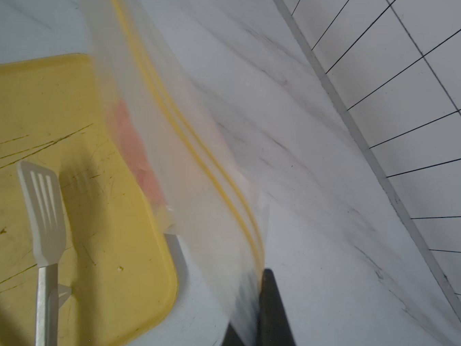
Depth-wise, along the approach, the yellow tray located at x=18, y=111 lies in front of the fingers by 18.2 cm.
For the fingers to line up with the yellow tray, the hand should shift 27.0 cm left.
